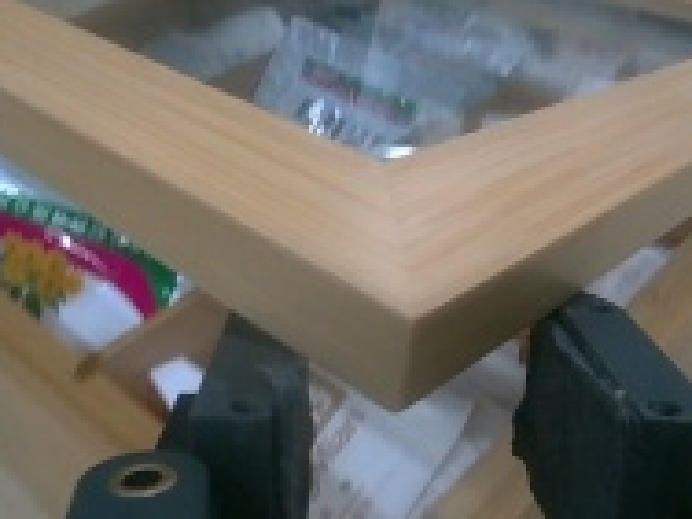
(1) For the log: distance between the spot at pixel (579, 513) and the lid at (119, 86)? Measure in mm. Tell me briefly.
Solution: My estimate is 80 millimetres.
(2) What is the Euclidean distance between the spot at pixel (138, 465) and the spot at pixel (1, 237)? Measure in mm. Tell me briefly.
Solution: approx 143 millimetres
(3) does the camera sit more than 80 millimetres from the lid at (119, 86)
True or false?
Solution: true
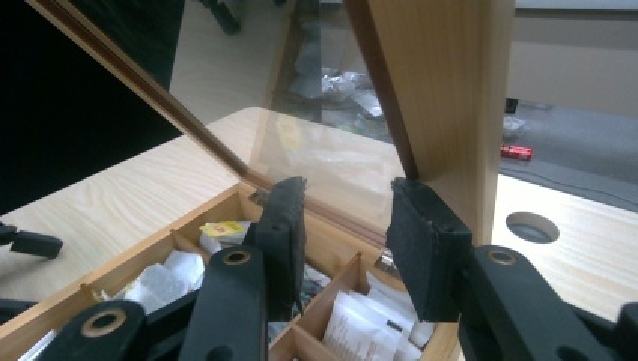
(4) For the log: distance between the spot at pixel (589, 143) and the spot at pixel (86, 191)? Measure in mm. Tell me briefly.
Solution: My estimate is 2066 millimetres.
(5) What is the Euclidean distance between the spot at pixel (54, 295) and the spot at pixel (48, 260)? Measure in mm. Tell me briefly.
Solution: approx 172 millimetres
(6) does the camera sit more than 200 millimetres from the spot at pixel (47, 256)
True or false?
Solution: true
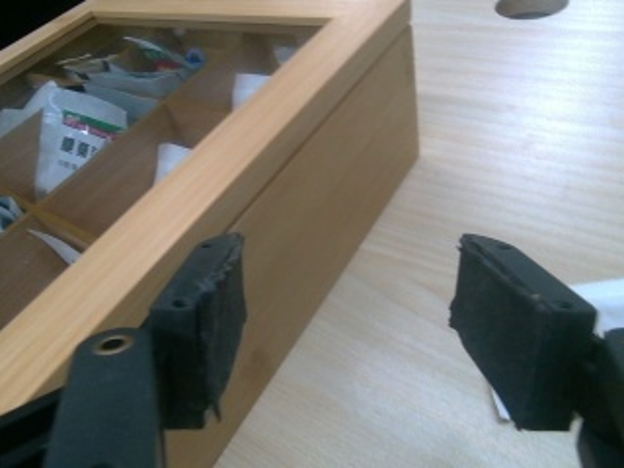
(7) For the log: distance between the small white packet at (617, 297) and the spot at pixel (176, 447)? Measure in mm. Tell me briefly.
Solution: My estimate is 157 millimetres.
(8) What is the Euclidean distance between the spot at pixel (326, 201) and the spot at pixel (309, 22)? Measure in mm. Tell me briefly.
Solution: approx 82 millimetres
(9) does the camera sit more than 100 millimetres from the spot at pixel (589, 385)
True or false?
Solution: false
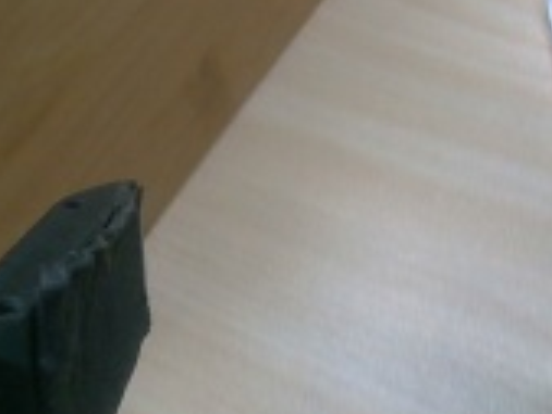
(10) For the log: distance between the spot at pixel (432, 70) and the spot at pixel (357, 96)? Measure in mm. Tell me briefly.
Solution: My estimate is 20 millimetres.
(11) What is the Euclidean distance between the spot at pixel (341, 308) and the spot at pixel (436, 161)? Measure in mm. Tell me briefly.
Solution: approx 41 millimetres
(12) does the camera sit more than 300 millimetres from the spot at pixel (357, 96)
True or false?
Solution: false
